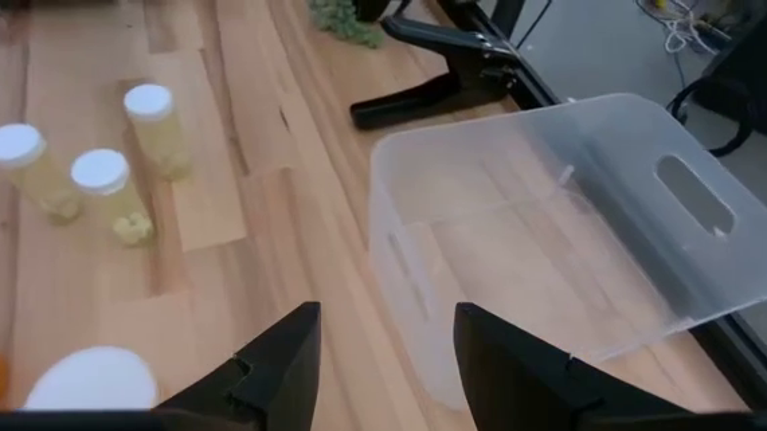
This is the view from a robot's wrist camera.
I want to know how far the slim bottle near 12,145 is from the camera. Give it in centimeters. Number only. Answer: 22.6
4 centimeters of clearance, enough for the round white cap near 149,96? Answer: yes
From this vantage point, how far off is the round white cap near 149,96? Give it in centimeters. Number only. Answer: 25.6
